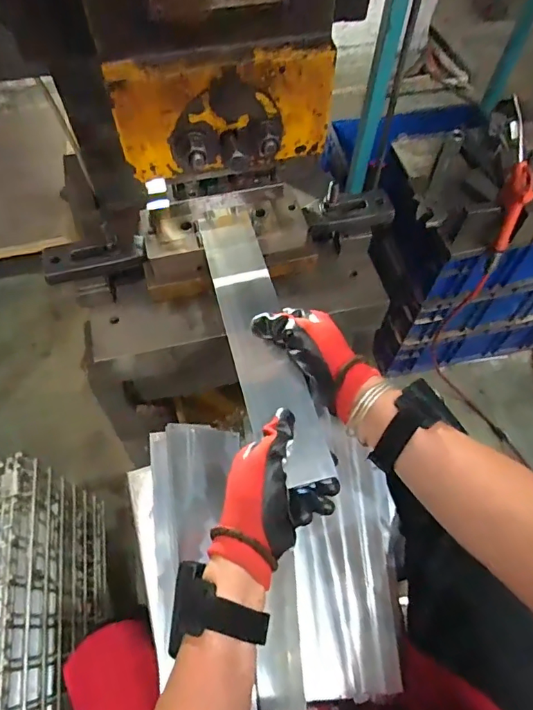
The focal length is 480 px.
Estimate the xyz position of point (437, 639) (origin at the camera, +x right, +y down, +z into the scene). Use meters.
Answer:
(0.172, 0.286, 0.481)

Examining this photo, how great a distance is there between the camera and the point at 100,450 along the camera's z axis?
3.872ft

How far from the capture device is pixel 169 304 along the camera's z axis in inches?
22.96

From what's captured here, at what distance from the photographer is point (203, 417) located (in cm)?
107.1

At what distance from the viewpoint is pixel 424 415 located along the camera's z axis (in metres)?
0.39

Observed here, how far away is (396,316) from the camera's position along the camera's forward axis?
45.38 inches

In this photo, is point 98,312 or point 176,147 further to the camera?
point 98,312

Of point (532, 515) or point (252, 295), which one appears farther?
point (252, 295)

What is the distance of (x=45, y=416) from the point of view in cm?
123.0

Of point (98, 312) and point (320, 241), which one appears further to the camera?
point (320, 241)

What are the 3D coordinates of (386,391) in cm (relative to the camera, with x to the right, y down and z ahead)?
(10.4, 3.1, 41.3)

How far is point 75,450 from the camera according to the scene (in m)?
1.19

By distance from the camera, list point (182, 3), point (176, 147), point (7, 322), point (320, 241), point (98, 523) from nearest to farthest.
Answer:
point (182, 3), point (176, 147), point (320, 241), point (98, 523), point (7, 322)

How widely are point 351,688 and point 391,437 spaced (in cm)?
29.0

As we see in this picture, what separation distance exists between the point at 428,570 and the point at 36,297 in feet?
3.81

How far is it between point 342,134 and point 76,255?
39.70 inches

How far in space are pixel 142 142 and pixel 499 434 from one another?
1.17m

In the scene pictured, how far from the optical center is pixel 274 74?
1.163 ft

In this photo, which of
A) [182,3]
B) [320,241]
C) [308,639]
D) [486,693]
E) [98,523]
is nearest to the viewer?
[182,3]

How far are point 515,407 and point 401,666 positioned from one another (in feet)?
3.00

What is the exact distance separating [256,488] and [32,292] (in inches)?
44.48

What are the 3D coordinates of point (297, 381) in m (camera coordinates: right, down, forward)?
(0.031, 0.026, 0.464)

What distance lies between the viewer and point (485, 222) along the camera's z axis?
32.03 inches
